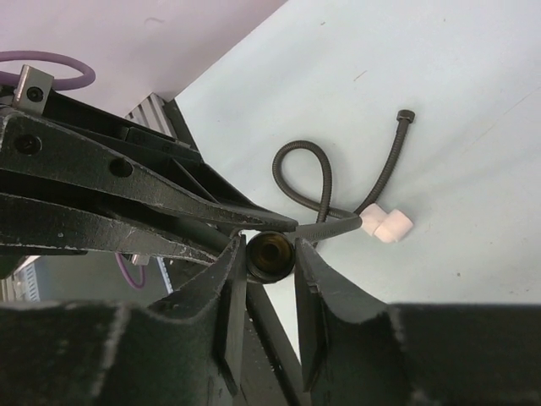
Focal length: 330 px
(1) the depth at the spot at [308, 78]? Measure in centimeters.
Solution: 58.0 cm
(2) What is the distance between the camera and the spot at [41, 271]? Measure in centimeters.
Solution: 75.6 cm
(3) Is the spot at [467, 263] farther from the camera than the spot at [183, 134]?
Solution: no
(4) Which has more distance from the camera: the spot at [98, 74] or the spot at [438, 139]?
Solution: the spot at [98, 74]
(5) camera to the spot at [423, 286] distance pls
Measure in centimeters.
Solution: 42.8 cm
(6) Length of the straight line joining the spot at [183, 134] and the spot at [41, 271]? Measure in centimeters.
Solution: 46.9 cm
